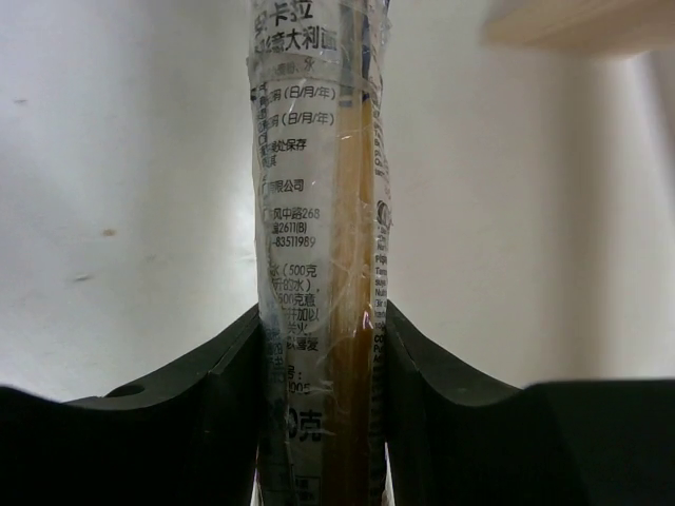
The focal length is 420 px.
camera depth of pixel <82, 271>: 21.2 centimetres
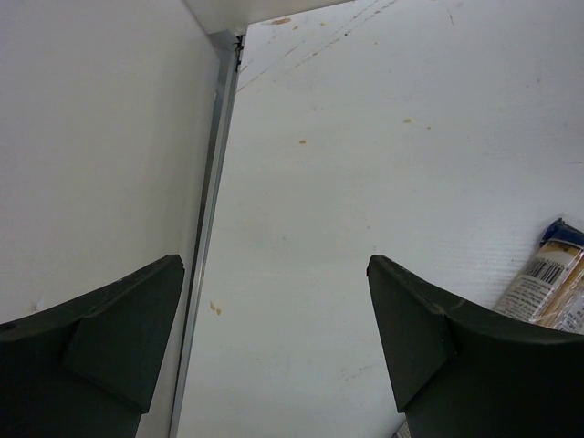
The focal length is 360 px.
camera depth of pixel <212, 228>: 45.9 centimetres
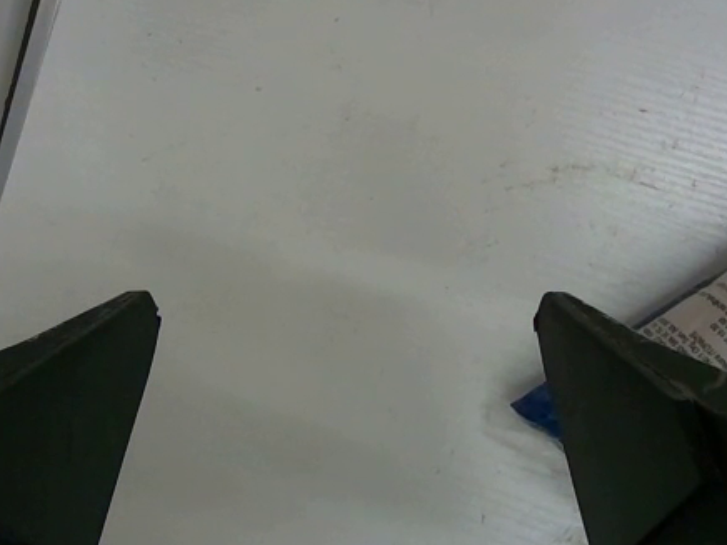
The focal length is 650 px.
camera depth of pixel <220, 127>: 23.9 centimetres
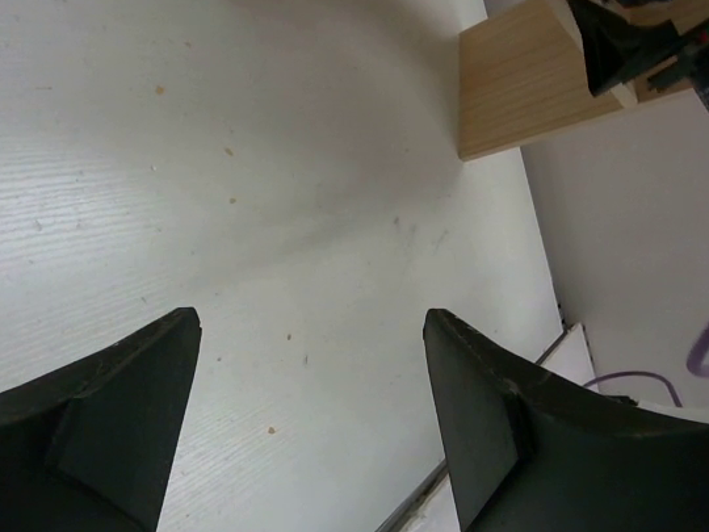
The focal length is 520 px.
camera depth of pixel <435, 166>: 63.5 centimetres
